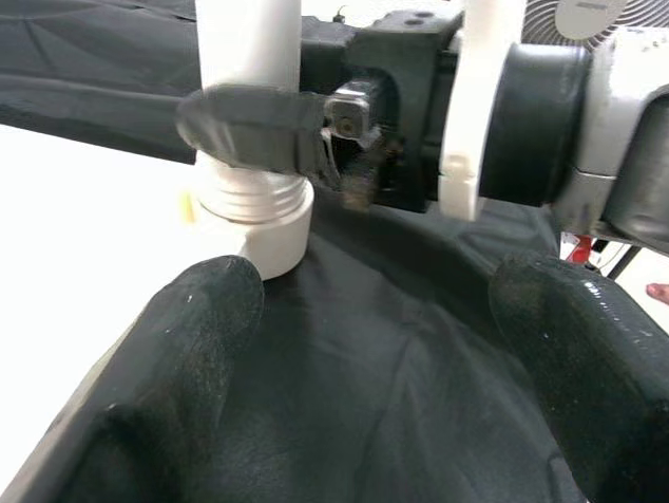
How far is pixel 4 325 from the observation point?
0.172 m

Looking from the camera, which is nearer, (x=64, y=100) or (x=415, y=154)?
(x=415, y=154)

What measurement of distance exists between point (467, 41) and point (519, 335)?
0.227 feet

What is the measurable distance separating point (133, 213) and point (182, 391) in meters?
0.187

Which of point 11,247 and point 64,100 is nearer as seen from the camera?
point 11,247

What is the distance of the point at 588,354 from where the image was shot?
65 mm

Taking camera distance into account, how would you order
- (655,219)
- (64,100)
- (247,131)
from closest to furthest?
(655,219), (247,131), (64,100)

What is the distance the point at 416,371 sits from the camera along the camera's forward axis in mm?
188

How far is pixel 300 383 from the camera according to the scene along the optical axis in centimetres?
17.7

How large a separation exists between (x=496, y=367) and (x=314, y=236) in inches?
4.57

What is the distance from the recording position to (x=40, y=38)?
354mm

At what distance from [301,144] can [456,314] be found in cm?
13.0

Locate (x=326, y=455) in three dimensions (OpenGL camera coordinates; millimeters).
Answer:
(-3, -75, -157)

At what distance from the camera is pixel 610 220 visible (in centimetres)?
11.2

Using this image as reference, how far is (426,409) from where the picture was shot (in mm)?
175

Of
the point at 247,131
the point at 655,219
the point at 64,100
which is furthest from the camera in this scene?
the point at 64,100

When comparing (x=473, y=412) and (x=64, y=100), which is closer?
(x=473, y=412)

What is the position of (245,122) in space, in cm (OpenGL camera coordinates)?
(-2.8, 4.0, -13.2)

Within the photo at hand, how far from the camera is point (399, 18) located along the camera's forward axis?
12.0 cm

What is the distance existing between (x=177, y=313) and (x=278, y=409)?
11.2 centimetres

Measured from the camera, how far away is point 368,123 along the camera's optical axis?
0.352 feet

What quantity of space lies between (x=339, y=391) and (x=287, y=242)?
0.240 feet

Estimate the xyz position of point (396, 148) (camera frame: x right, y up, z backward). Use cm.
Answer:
(1.7, 2.9, -12.0)
